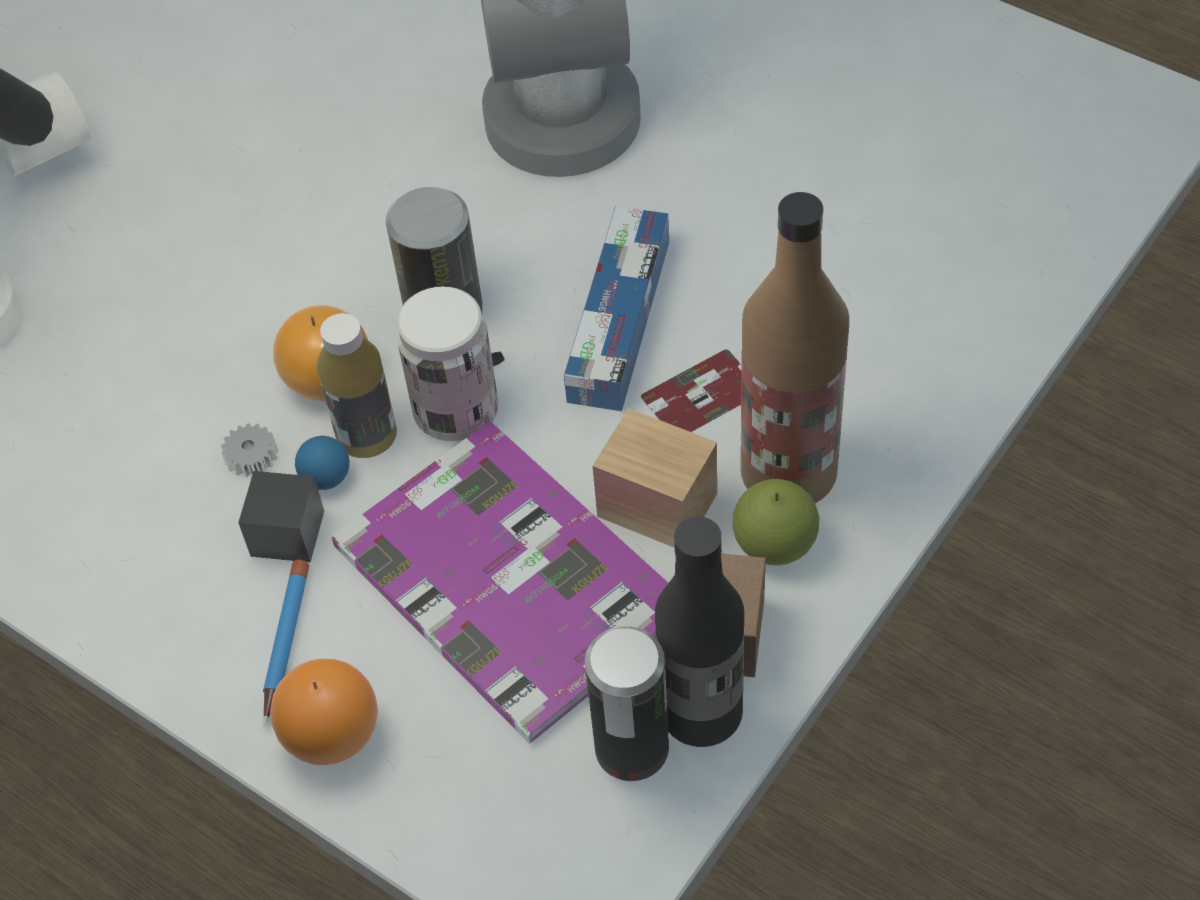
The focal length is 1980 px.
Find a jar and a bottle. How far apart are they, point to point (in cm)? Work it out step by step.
Jar: pixel (447, 363), depth ≈ 150.4 cm
Bottle: pixel (701, 639), depth ≈ 130.0 cm
Gap across the image ≈ 26.4 cm
Depth gap = 150.4 - 130.0 = 20.4 cm
Straight-line distance = √(gap across the image² + depth gap²) = √(26.4² + 20.4²) = 33.4 cm
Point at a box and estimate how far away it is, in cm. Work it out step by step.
Position in the image: (617, 309)
Opposite edges: (587, 299), (648, 316)
Size in pixels = √((648 - 587)² + (316 - 299)²) = 63 px
Actual size ≈ 5.2 cm
Depth = focal length × actual size / size in pixels = 1980 × 5.2 / 63 = 163.4 cm
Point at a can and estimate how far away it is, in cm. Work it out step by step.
Position in the image: (432, 243)
Opposite edges: (393, 259), (473, 247)
Size in pixels = √((473 - 393)² + (259 - 247)²) = 81 px
Actual size ≈ 6.4 cm
Depth = focal length × actual size / size in pixels = 1980 × 6.4 / 81 = 156.4 cm
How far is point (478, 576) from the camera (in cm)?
149.5
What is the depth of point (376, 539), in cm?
151.9
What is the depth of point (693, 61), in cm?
182.5
